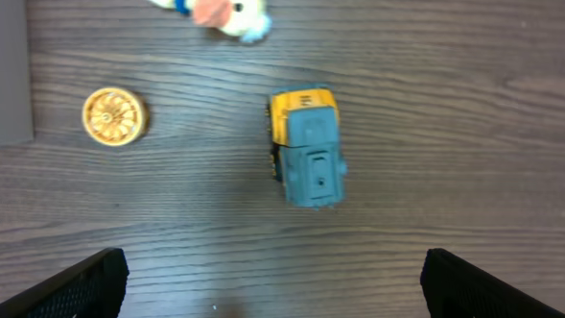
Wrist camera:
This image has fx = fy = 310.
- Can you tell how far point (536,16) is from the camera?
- 320 mm
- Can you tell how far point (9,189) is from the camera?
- 286 mm
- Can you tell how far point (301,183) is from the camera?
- 248 mm
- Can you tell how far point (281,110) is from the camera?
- 262 mm
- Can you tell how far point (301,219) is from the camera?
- 328 mm
